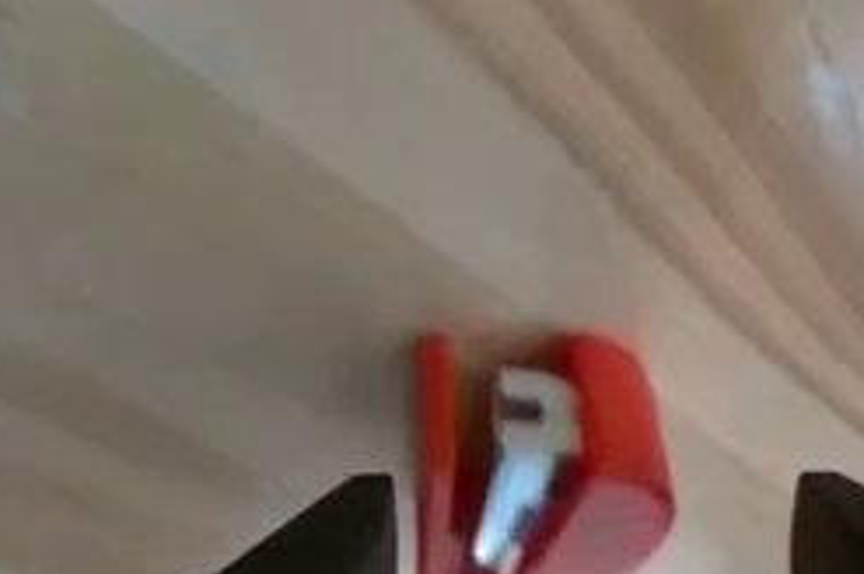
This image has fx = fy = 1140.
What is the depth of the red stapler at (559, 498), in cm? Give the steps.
Actual size ≈ 2.5 cm
Endpoints: (418, 498), (673, 498)
Size in pixels = 673 - 418 = 255 px
Depth = focal length × actual size / size in pixels = 1140 × 2.5 / 255 = 11.2 cm
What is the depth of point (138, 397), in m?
0.119
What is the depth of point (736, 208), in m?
0.108
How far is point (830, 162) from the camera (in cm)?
10.5
